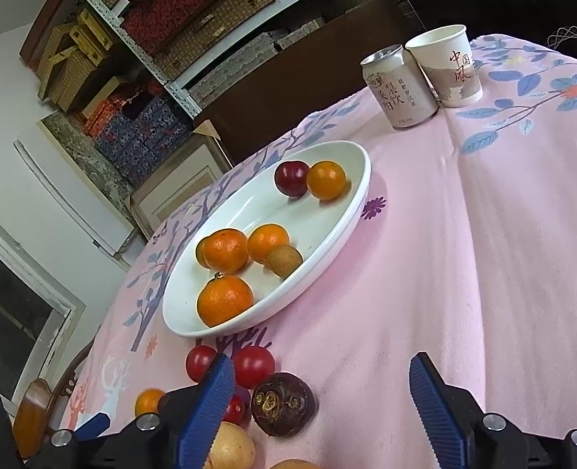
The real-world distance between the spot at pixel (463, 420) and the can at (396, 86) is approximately 13.1 inches.
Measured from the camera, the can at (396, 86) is 12.3 inches away.
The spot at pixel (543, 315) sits 4.4 inches from the camera.
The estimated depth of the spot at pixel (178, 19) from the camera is 35.6 inches.
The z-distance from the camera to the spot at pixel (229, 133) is 48.3 inches.
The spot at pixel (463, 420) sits 2.5 inches from the camera.
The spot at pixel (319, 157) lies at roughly 14.4 inches from the camera.
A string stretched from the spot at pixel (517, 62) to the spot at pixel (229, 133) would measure 42.8 inches.
